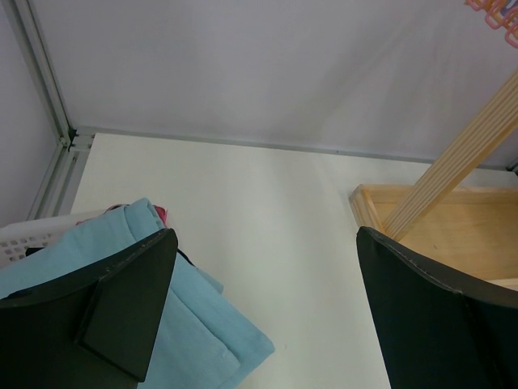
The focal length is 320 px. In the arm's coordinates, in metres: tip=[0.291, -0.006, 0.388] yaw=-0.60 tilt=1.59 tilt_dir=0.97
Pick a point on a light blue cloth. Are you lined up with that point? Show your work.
Light blue cloth: pixel (203, 332)
Where the gripper would land if lowered vertically: (223, 351)
Error right in the picture ≈ -0.020 m
Error up in the picture ≈ 0.014 m
Picture right, in the arm's axes = (cos(yaw), sin(yaw)) = (cos(-0.60), sin(-0.60)) = (0.825, -0.565)
Picture up, in the arm's axes = (-sin(yaw), cos(yaw)) = (0.565, 0.825)
Move = error right × picture right + error up × picture up = -0.020 × (0.825, -0.565) + 0.014 × (0.565, 0.825) = (-0.009, 0.023) m
Goal = tip + move = (0.291, -0.006) + (-0.009, 0.023) = (0.282, 0.017) m
Length of the move = √((-0.009)² + 0.023²) = 0.025 m
Lined up (within 0.02 m)? 0.025 ≥ 0.02, so no
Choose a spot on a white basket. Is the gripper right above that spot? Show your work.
White basket: pixel (25, 240)
Where the gripper would land if lowered vertically: (223, 351)
Error right in the picture ≈ -0.262 m
Error up in the picture ≈ 0.137 m
Picture right, in the arm's axes = (cos(yaw), sin(yaw)) = (cos(-0.60), sin(-0.60)) = (0.825, -0.565)
Picture up, in the arm's axes = (-sin(yaw), cos(yaw)) = (0.565, 0.825)
Move = error right × picture right + error up × picture up = -0.262 × (0.825, -0.565) + 0.137 × (0.565, 0.825) = (-0.139, 0.261) m
Goal = tip + move = (0.291, -0.006) + (-0.139, 0.261) = (0.152, 0.255) m
Length of the move = √((-0.139)² + 0.261²) = 0.296 m
Lined up (within 0.02 m)? 0.296 ≥ 0.02, so no
